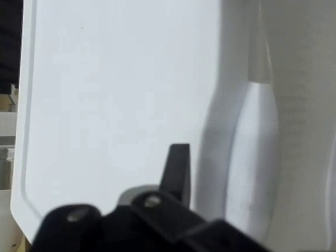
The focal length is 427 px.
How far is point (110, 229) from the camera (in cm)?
11.0
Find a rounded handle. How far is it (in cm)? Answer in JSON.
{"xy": [253, 159], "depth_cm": 18.0}
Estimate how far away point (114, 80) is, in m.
0.266
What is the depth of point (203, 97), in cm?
18.5
